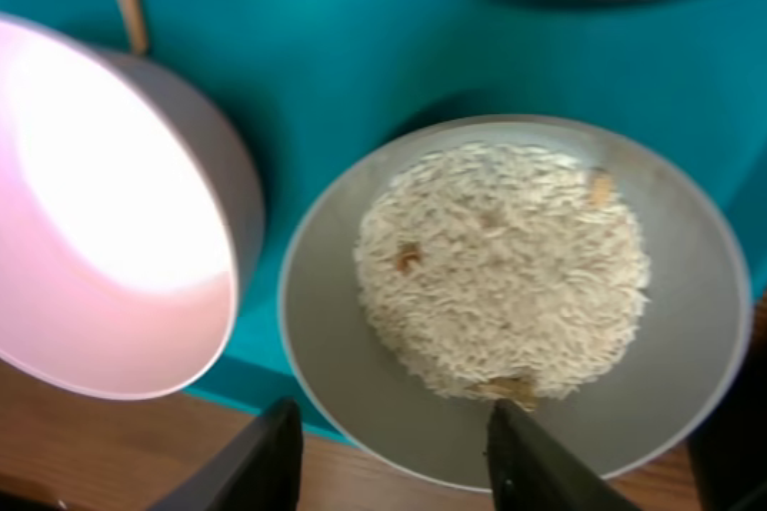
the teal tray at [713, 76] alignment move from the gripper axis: Right: 9.1 centimeters, up: 6.2 centimeters.
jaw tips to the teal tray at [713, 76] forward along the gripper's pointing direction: 6.9 centimeters.
